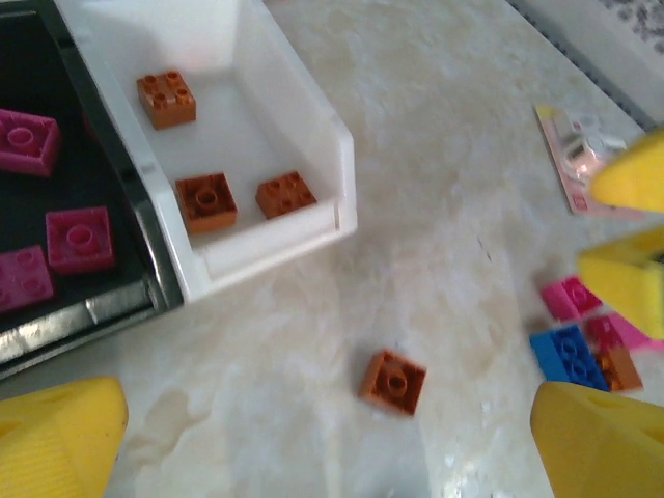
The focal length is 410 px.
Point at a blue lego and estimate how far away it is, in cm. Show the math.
Position in the image: (561, 348)
Opposite edges: (545, 375), (591, 353)
Size in pixels = √((591 − 545)² + (375 − 353)²) = 51 px
Real size ≈ 3.7 cm
Depth = focal length × real size ÷ size in pixels = 410 × 3.7 ÷ 51 = 29.7 cm
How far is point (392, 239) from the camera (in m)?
0.32
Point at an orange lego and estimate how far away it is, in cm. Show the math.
Position in the image: (284, 194)
Opposite edges: (258, 205), (306, 186)
Size in pixels = √((306 − 258)² + (205 − 186)²) = 52 px
Real size ≈ 3.7 cm
Depth = focal length × real size ÷ size in pixels = 410 × 3.7 ÷ 52 = 29.2 cm
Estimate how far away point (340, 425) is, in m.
0.25
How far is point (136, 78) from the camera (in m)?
0.29
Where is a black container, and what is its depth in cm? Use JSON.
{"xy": [45, 77], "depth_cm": 25.1}
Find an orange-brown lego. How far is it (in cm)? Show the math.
Position in the image: (167, 99)
Opposite edges: (160, 74), (174, 125)
Size in pixels = √((174 − 160)² + (125 − 74)²) = 53 px
Real size ≈ 3.6 cm
Depth = focal length × real size ÷ size in pixels = 410 × 3.6 ÷ 53 = 27.8 cm
